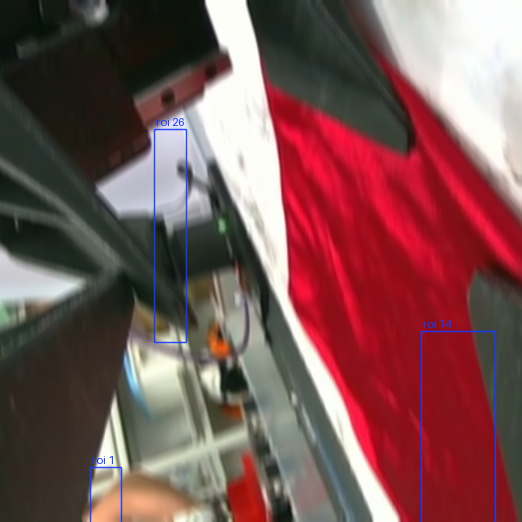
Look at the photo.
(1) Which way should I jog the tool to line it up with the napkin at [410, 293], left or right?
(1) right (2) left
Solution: 1
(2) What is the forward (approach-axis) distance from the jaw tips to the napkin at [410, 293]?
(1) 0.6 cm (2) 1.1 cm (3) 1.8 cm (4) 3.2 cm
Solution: 4
